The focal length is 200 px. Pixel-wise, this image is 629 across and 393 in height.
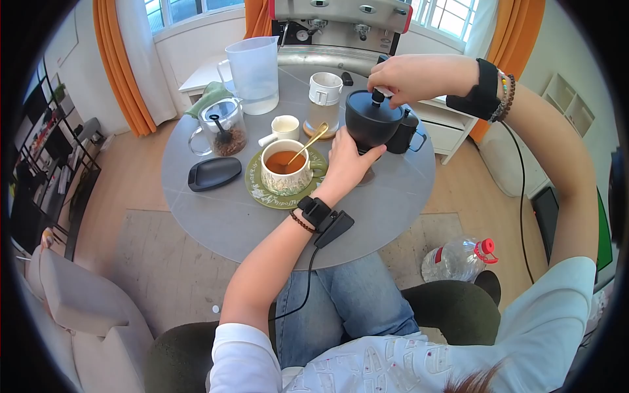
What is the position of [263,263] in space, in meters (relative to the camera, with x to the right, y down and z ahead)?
(-0.074, 0.089, 0.258)

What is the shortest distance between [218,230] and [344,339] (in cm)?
36.5

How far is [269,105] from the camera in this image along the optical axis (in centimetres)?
50.6

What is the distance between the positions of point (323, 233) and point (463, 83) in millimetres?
278

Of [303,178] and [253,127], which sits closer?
[303,178]

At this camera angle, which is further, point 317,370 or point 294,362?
point 294,362

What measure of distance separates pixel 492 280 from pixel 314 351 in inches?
35.80

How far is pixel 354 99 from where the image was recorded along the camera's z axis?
279 millimetres

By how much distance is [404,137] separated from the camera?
431mm

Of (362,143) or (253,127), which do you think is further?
(253,127)

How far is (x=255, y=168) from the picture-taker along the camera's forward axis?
385mm

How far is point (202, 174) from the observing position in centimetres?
36.8

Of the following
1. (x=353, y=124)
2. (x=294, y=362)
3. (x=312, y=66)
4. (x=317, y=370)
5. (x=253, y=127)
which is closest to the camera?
(x=317, y=370)

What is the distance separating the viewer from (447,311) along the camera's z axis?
1.139 feet

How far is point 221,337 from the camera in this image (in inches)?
7.43

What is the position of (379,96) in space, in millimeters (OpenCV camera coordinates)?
(91, -150, 261)

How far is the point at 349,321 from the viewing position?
38.0cm

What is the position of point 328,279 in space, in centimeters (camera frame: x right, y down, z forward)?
(2.4, 17.2, 40.2)

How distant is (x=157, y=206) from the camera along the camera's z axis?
996mm

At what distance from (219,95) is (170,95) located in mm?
1105

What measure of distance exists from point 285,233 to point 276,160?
0.152 meters

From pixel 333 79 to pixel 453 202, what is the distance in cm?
127.0

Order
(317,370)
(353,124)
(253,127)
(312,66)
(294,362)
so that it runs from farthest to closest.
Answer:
(312,66), (253,127), (294,362), (353,124), (317,370)
